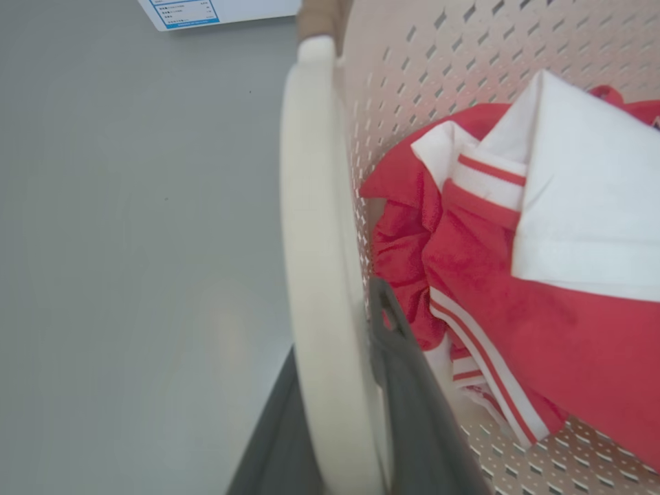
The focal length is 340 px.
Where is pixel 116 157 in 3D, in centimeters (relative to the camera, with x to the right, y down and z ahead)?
(-16.3, -6.9, 26.7)

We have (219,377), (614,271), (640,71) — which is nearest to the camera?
(614,271)

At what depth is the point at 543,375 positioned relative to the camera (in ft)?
0.409

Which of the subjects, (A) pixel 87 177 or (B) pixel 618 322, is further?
(A) pixel 87 177

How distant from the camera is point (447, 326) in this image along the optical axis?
17.6 cm

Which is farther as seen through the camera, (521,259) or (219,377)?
(219,377)

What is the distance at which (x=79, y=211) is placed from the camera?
0.852 feet

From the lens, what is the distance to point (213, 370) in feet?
0.808

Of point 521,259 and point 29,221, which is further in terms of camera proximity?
point 29,221

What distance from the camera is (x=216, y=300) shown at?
0.255 m

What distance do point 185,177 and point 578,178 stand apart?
251 mm

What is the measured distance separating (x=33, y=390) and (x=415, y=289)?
273 millimetres

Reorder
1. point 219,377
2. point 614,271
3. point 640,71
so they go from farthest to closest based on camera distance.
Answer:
1. point 219,377
2. point 640,71
3. point 614,271

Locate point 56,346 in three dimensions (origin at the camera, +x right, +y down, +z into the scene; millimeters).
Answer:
(-192, 70, 249)

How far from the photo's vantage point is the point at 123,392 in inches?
9.57

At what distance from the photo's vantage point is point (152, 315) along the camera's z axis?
0.825 feet

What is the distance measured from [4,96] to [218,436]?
1.059 feet

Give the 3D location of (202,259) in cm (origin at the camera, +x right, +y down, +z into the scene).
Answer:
(-9.4, 0.9, 25.7)

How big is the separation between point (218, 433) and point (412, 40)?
25.8 cm

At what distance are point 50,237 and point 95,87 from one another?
0.410 feet

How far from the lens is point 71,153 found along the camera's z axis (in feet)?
0.884

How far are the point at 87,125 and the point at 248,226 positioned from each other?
15.2 centimetres

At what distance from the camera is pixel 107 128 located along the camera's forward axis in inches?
10.69
